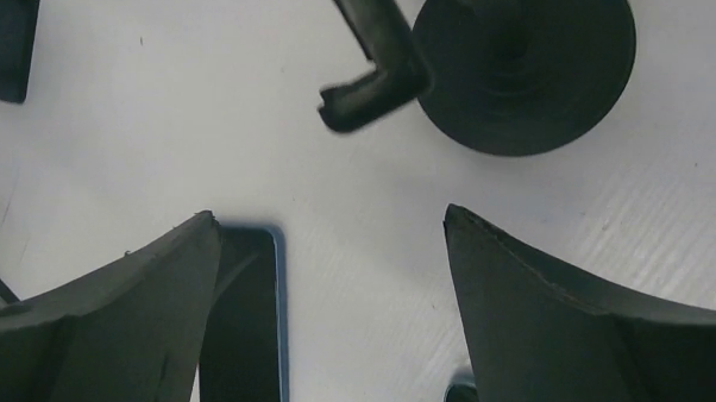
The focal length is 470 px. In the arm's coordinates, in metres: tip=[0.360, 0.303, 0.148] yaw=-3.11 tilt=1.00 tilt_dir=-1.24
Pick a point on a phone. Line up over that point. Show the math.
Phone: pixel (244, 355)
Where the gripper would land: (431, 204)
Offset right in the picture ~ -0.129 m
Offset up in the picture ~ -0.104 m
Picture right, in the arm's axes = (cos(yaw), sin(yaw)) = (cos(-3.11), sin(-3.11)) = (-1.000, -0.032)
Picture up, in the arm's axes = (-sin(yaw), cos(yaw)) = (0.032, -1.000)
Move = offset right * picture right + offset up * picture up = -0.129 * (-1.000, -0.032) + (-0.104) * (0.032, -1.000) = (0.126, 0.108) m
Target = tip + move = (0.360, 0.303) + (0.126, 0.108) = (0.486, 0.411) m
Distance to move = sqrt(0.126**2 + 0.108**2) = 0.166 m
Lined up before moving (within 0.02 m)? 0.166 >= 0.02, so no
